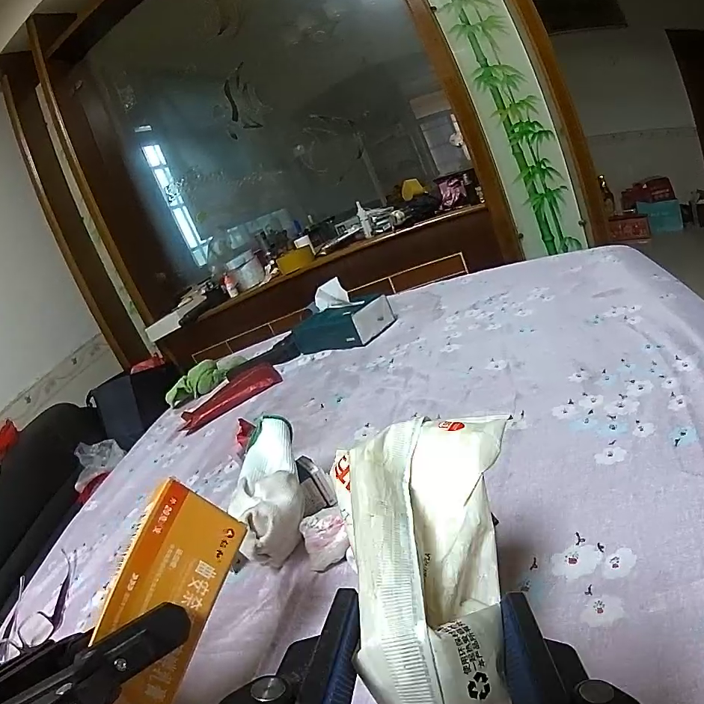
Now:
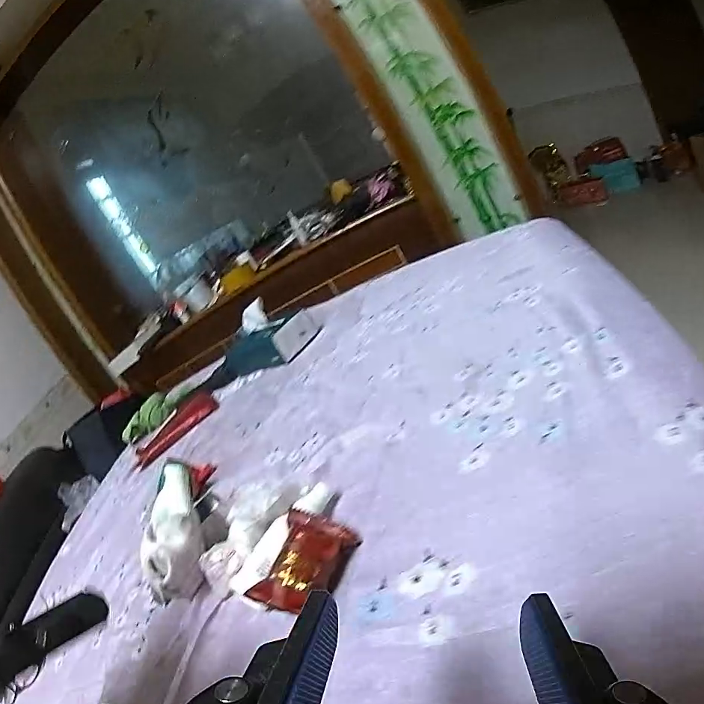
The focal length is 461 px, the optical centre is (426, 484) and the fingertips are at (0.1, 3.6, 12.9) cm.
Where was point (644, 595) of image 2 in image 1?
out of view
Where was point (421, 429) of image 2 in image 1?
[545, 421]
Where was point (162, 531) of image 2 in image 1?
[263, 487]
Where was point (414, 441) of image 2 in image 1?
[540, 431]
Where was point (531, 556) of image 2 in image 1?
[690, 545]
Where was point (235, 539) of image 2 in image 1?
[347, 506]
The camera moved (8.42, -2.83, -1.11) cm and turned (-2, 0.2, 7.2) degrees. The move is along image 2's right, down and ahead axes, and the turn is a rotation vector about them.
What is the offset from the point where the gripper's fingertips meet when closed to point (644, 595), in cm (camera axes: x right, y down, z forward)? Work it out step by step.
Same point in image 1: out of view, so can't triangulate
Depth by eye ≈ 17.3 cm
Right of the camera ≈ 9.1 cm
Down from the camera ≈ 4.6 cm
Offset = (right, down, depth) − fingertips = (9.1, 4.6, 17.3) − (0.1, 3.6, 12.9) = (9.0, 1.0, 4.4) cm
Between the fingers? no
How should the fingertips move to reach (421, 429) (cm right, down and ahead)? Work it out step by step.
Same point in image 1: (545, 421)
Lens distortion: small
Without the rotation = (545, 421) rotated by (2, -0.2, -7.2) degrees = (534, 390)
Disparity in x = 534 − 421 = 113 px
Pixels from centre = 534 − 426 = 108 px
Depth = (focal length × move right − pixels from centre × move ahead) ÷ disparity = (461 × 8.42 − 108 × (-1.11)) ÷ 113 = (3881.62 − (-119.88)) ÷ 113 = 4001.5 ÷ 113 = 35.4 cm
Right of the camera = (x − centre x) × depth ÷ focal length = (421 − 426) × 35.4 ÷ 461 = -0.4 cm
Down from the camera = (y − centre y) × depth ÷ focal length = (429 − 484) × 35.4 ÷ 461 = -4.2 cm
Offset = (right, down, depth) − fingertips = (-0.4, -4.2, 35.4) − (0.1, 3.6, 12.9) = (-0.5, -7.8, 22.5) cm
Between the fingers? no
